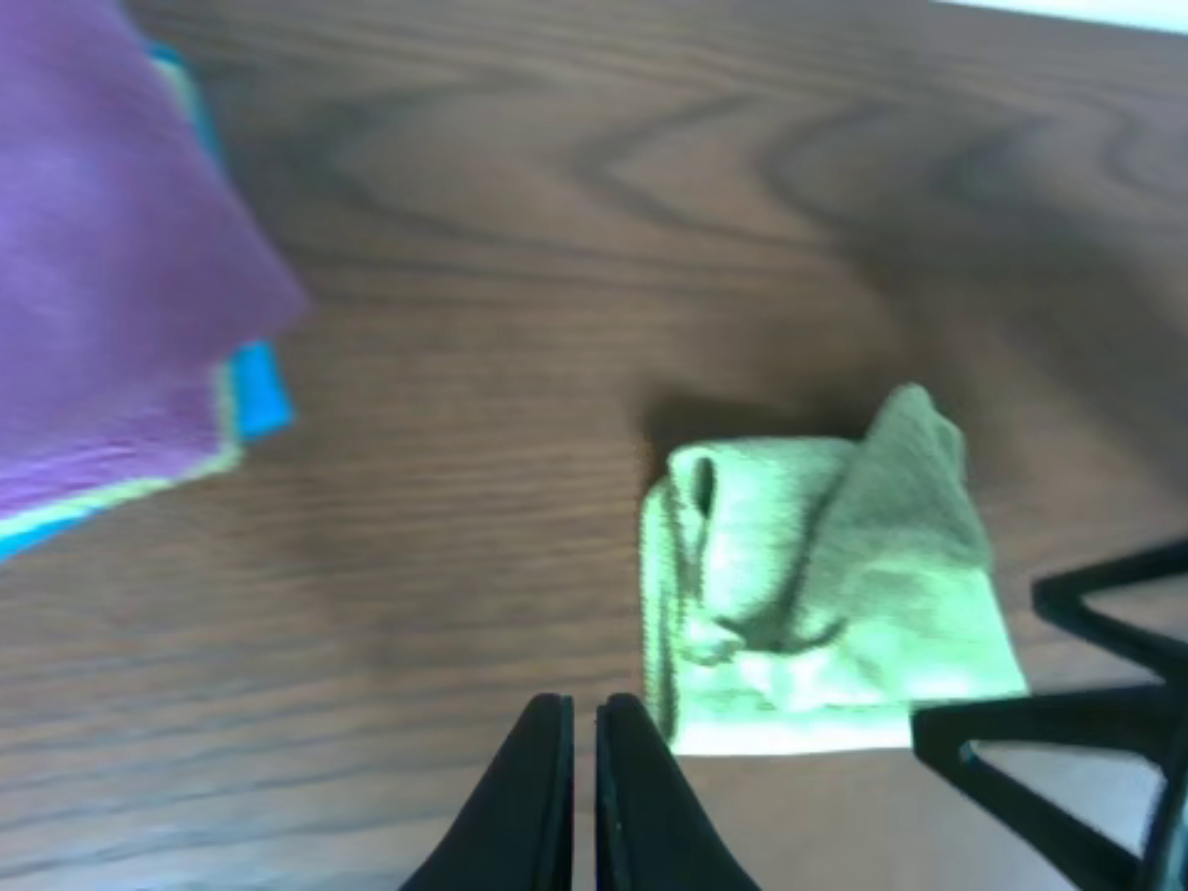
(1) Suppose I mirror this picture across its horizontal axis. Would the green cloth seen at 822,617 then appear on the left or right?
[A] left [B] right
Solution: [B] right
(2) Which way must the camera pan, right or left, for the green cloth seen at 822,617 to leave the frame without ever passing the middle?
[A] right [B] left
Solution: [B] left
